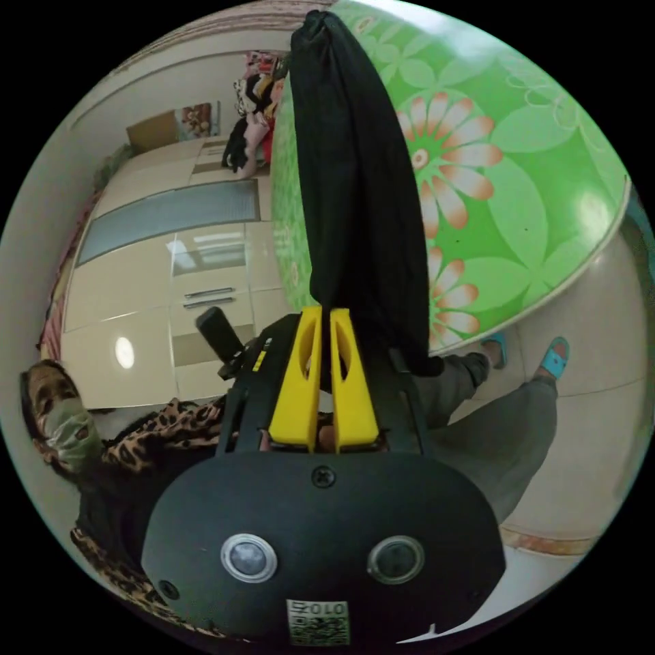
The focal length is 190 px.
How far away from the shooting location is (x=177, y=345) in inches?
33.32

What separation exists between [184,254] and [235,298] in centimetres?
45.7

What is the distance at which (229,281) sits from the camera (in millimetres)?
991

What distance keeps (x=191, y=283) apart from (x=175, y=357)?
0.423 metres

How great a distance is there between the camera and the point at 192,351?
0.877 metres

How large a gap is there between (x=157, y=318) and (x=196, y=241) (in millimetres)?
526

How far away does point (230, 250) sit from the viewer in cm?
101.6

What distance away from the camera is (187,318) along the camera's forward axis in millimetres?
883

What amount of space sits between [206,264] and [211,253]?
0.259 ft

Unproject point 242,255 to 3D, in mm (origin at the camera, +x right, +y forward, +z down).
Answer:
(-520, 1041, -484)

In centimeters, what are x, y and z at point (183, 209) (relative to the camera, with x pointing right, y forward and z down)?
(-104.9, 96.4, -90.6)

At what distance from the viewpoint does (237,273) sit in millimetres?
1016

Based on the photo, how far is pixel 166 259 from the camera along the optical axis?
0.855 metres

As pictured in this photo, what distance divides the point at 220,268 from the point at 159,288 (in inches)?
15.51

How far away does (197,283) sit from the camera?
0.919 m

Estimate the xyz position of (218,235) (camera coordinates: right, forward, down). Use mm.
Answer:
(-690, 996, -631)

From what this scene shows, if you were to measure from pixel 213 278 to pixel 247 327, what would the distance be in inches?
14.14

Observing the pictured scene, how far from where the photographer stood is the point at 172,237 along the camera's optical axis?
0.881 m
